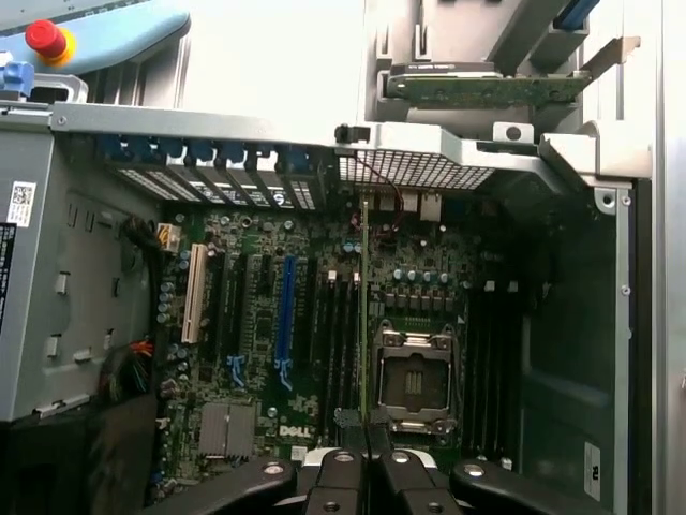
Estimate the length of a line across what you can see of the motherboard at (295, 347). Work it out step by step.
Real size ≈ 26.2 cm
Endpoints: (166, 352), (466, 342)
Apparent size = √((466 − 166)² + (352 − 342)²) = 300 px
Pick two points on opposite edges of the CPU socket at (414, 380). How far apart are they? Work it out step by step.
Real size ≈ 8.3 cm
Endpoints: (414, 431), (415, 332)
Apparent size = √((415 − 414)² + (431 − 332)²) = 99 px
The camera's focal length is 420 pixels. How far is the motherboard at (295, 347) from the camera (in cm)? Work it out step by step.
Depth = focal length × real size / apparent size = 420 × 26.2 / 300 = 36.7 cm
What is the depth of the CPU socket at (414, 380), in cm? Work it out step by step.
Depth = focal length × real size / apparent size = 420 × 8.3 / 99 = 35.2 cm
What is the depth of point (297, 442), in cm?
36.2
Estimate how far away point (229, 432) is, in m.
0.358
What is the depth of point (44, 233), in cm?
24.1
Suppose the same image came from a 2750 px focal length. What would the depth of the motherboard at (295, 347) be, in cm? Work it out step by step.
Depth = focal length × real size / apparent size = 2750 × 26.2 / 300 = 240.2 cm
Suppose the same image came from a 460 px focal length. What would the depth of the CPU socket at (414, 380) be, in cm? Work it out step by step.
Depth = focal length × real size / apparent size = 460 × 8.3 / 99 = 38.6 cm
